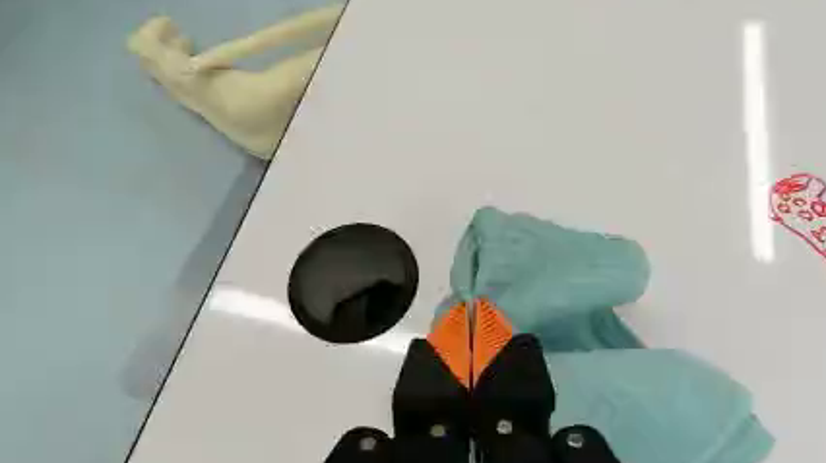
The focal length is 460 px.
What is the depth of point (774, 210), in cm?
34.2
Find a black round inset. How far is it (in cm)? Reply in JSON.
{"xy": [357, 274], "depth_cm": 32.2}
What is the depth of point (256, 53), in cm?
115.7
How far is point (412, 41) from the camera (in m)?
0.431
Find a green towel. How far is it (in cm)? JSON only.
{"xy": [611, 378], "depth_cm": 19.2}
